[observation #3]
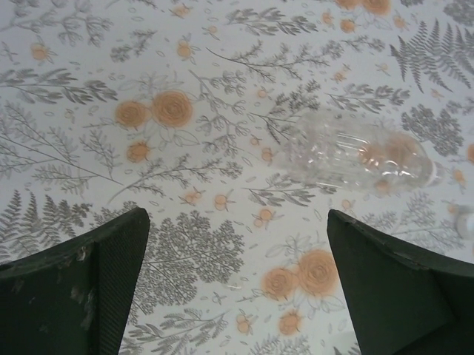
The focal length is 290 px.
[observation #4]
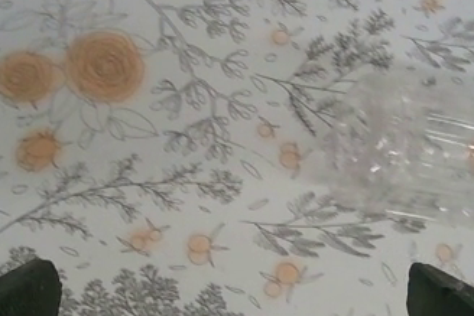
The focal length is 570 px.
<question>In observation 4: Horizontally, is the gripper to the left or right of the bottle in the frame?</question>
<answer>Left</answer>
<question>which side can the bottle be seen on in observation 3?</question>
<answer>Right</answer>
